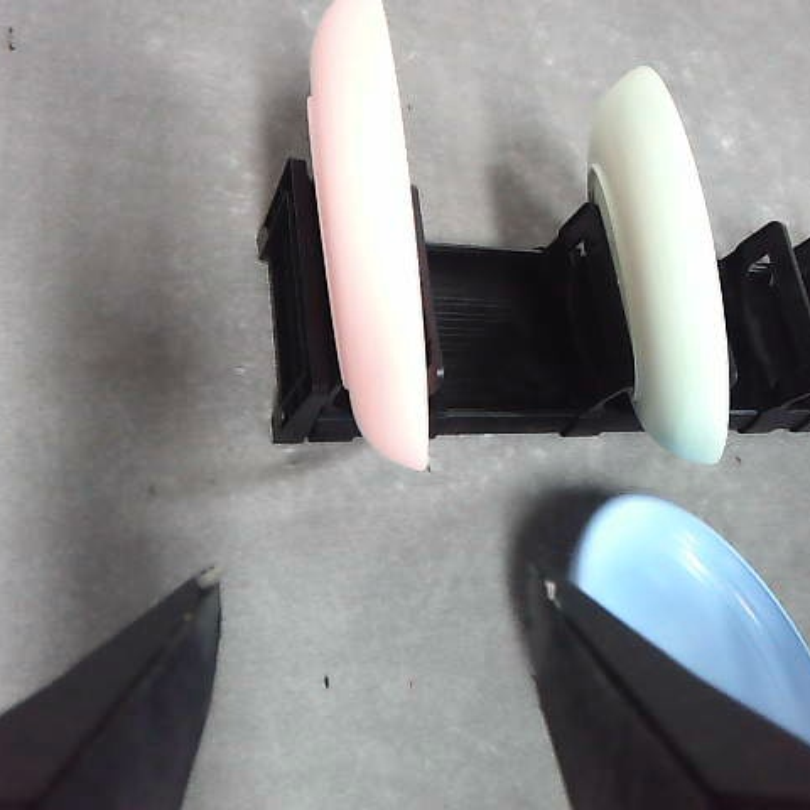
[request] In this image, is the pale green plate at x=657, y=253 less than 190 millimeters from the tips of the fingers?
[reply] no
